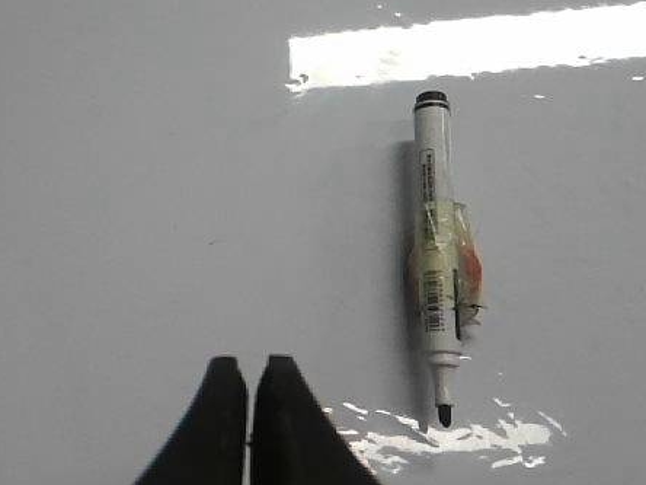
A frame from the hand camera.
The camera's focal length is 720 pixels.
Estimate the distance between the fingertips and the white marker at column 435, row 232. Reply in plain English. 7.3 inches away.
